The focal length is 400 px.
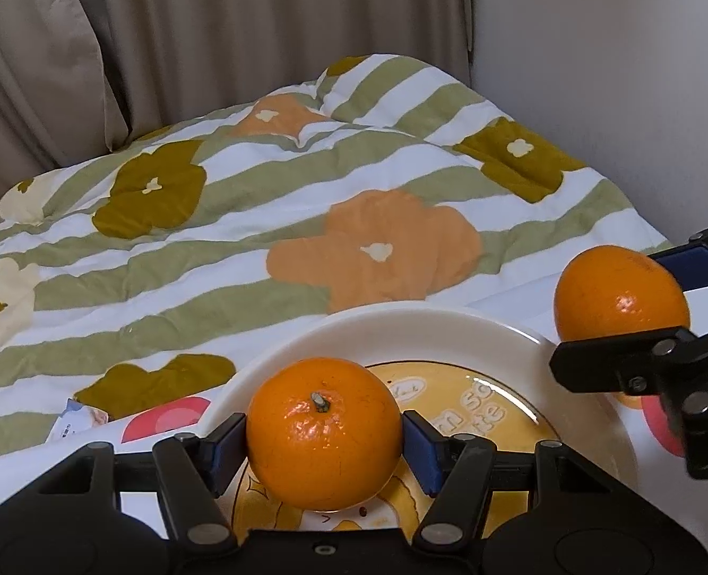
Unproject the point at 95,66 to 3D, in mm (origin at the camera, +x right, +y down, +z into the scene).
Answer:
(-568, -531, 655)

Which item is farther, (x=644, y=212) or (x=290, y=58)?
(x=290, y=58)

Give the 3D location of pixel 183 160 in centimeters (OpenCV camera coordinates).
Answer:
(-31.2, -24.5, 66.9)

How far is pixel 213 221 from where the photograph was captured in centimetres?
61.1

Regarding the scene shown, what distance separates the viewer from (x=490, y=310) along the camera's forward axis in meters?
0.249

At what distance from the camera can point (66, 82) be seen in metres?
0.657

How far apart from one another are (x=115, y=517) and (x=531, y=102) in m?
1.178

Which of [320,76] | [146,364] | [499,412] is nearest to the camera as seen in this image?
[499,412]

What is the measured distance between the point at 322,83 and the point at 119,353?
2.663ft

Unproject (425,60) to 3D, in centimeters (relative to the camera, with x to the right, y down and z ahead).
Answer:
(24.0, -73.7, 111.6)

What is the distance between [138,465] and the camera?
83 mm

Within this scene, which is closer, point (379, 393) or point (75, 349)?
point (379, 393)

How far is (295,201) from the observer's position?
23.51 inches

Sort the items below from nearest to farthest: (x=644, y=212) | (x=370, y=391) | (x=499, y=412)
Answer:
(x=370, y=391) < (x=499, y=412) < (x=644, y=212)

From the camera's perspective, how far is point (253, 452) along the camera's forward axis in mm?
124

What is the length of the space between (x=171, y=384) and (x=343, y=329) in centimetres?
32.4

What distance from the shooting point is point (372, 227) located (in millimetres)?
554

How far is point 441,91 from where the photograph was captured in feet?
2.550

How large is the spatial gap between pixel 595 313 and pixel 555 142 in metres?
1.015

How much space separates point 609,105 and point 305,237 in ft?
2.460

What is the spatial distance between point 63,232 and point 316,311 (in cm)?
58.6

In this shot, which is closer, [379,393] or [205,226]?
[379,393]

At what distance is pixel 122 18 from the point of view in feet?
2.213
